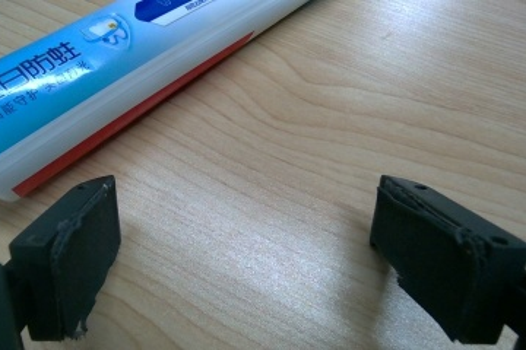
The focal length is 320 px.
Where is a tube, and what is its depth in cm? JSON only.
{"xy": [84, 80], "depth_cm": 9.7}
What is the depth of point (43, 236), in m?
0.06
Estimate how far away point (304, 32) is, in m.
0.15
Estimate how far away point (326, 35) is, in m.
0.15
